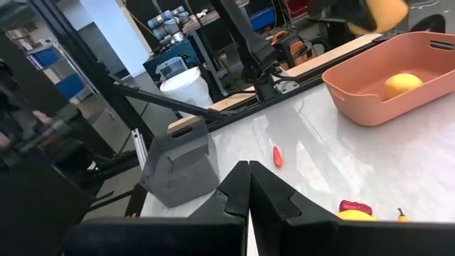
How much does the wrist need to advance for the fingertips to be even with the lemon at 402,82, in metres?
0.302 m
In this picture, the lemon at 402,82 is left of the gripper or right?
Right
